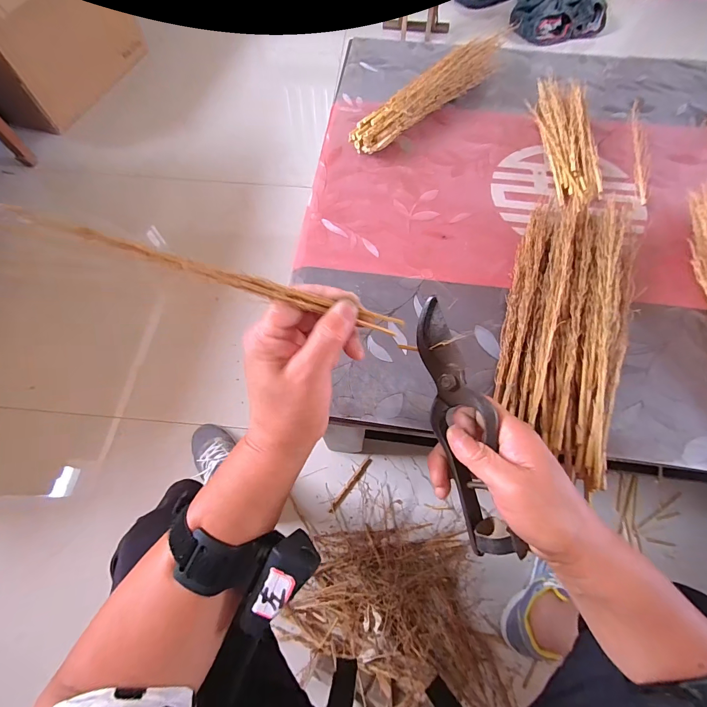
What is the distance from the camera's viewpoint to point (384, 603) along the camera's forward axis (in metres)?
0.638

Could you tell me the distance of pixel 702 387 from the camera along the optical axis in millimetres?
361

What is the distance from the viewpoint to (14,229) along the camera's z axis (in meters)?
1.132

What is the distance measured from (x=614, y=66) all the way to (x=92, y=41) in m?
1.570

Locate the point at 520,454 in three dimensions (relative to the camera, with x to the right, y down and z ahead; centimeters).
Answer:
(11.3, 6.8, 23.3)

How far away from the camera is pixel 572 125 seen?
478mm

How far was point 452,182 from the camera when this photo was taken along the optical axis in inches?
18.21

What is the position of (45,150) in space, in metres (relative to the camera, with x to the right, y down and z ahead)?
(-1.024, -0.676, 1.145)

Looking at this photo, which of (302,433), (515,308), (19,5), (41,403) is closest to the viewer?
(302,433)

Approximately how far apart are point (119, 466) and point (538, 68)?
81.86 inches

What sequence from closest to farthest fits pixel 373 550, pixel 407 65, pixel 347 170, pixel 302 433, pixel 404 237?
pixel 302 433 → pixel 404 237 → pixel 347 170 → pixel 407 65 → pixel 373 550

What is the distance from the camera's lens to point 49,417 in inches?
49.75

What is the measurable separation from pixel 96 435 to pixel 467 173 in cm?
176.2

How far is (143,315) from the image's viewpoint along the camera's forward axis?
1.782 meters

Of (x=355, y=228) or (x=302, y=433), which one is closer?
(x=302, y=433)

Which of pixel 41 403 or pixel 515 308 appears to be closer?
pixel 515 308

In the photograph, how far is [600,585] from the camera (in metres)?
0.211

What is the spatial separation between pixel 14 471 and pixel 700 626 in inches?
65.36

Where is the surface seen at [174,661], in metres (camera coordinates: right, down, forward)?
(-0.118, 0.203, 0.226)

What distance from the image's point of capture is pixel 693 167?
0.468m

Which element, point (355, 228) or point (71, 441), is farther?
point (71, 441)

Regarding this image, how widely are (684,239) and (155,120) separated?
1760 mm

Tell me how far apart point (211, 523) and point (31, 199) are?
4.861 ft
